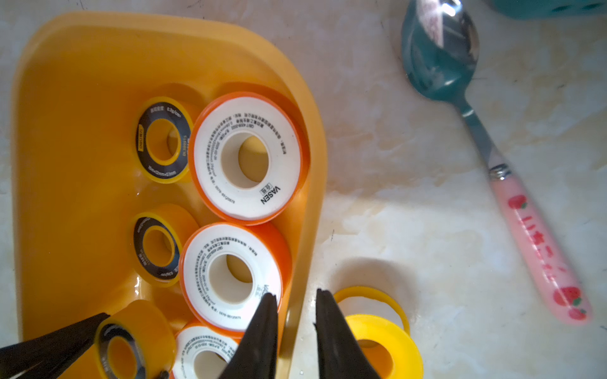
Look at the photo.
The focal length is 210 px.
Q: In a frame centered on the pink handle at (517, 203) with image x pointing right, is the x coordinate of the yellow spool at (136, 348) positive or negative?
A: negative
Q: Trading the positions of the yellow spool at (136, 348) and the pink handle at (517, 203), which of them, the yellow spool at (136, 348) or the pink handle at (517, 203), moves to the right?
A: the yellow spool
